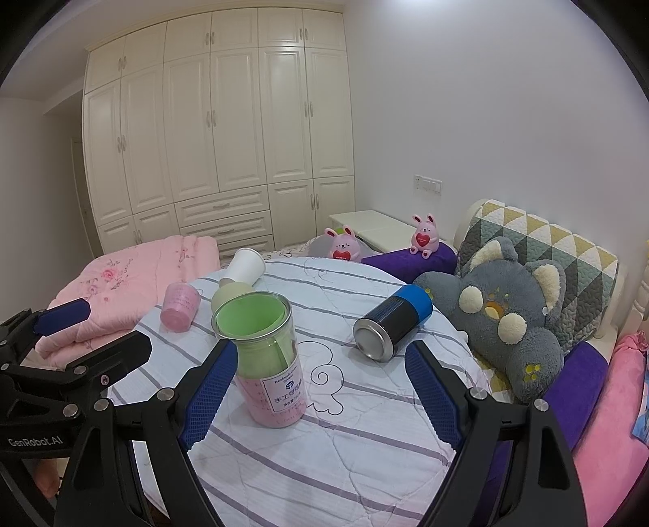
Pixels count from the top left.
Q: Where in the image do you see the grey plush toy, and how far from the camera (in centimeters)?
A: (508, 313), 58 centimeters
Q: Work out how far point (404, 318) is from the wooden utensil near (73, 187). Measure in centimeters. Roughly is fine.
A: I don't see a wooden utensil.
